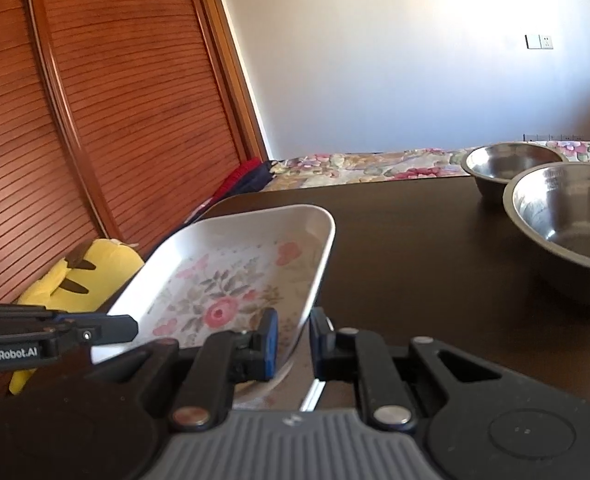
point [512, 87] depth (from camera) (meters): 1.52
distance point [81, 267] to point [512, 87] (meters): 2.15
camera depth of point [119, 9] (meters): 0.79
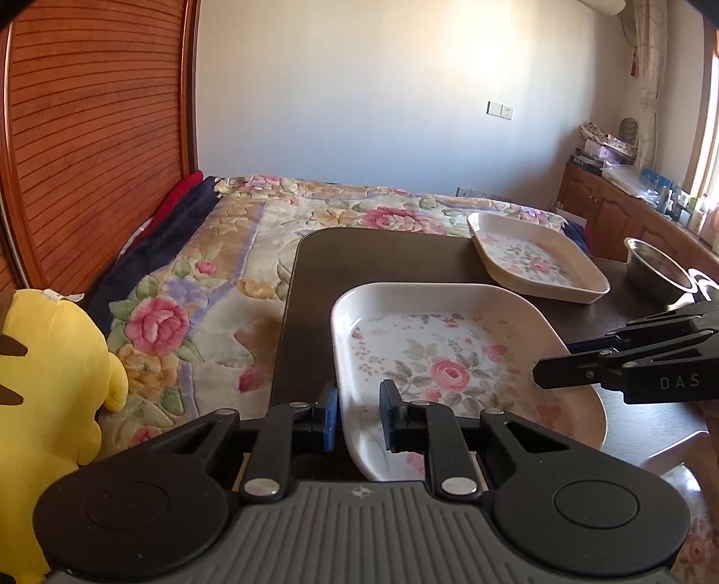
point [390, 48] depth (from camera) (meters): 1.41
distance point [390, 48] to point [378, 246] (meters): 1.78
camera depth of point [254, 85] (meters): 1.50
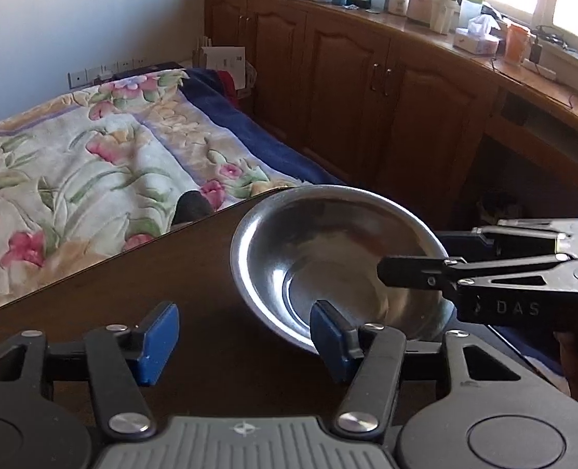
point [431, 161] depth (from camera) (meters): 1.17
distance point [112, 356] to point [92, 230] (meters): 0.63
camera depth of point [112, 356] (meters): 0.08
